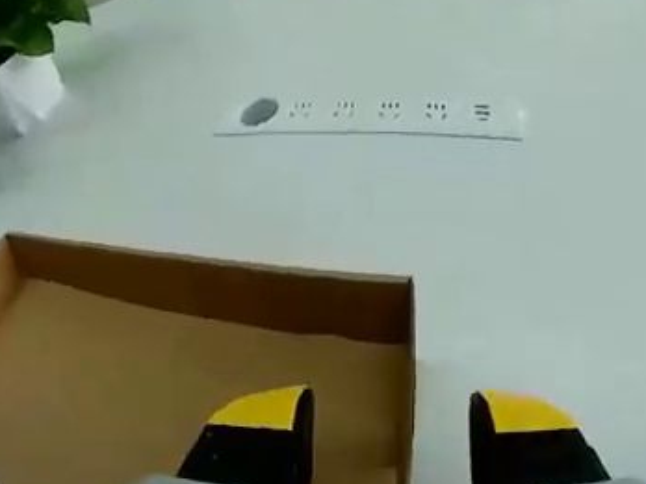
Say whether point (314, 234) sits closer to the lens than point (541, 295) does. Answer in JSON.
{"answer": false}
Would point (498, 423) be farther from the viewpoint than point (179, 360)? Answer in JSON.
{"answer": false}
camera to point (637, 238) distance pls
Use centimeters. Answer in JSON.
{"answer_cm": 22.3}
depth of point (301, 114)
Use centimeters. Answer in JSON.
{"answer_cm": 35.6}
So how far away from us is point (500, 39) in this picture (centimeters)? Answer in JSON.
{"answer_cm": 38.2}
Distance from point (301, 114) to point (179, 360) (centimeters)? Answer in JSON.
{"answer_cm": 25.0}
